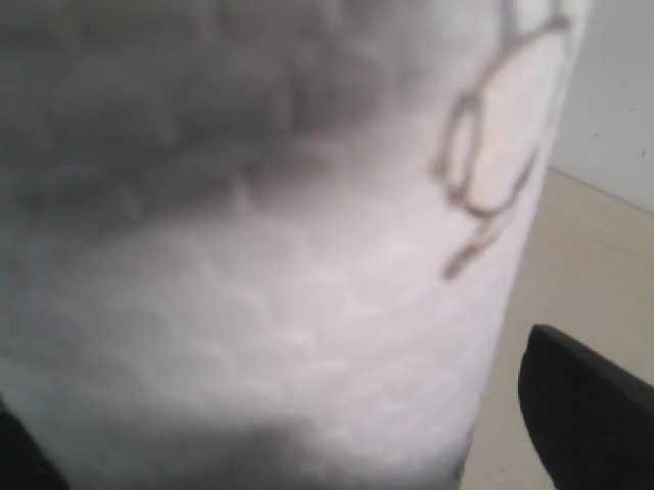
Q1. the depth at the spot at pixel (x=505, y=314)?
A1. Roughly 33.0 centimetres

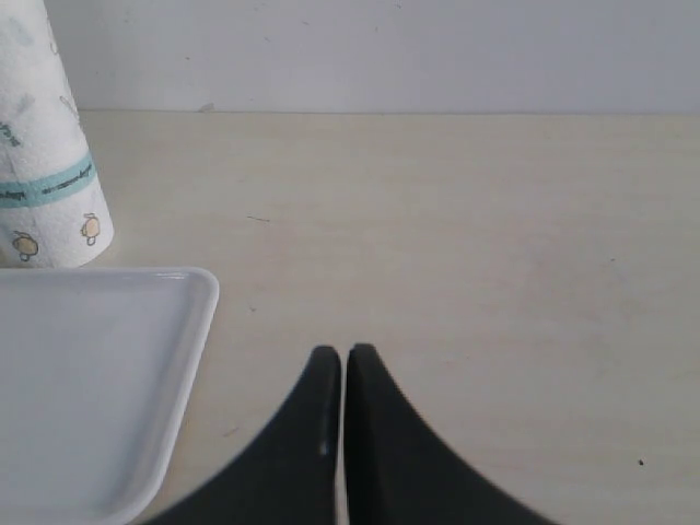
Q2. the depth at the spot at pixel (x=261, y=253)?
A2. Roughly 43.7 centimetres

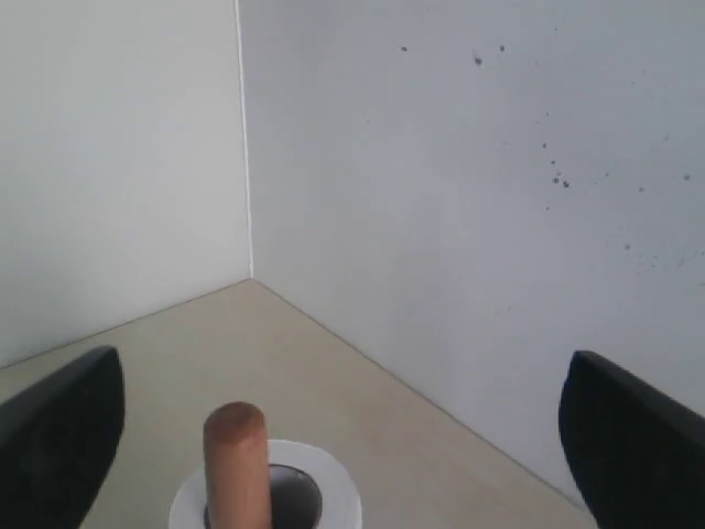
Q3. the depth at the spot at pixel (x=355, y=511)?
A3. Roughly 24.0 centimetres

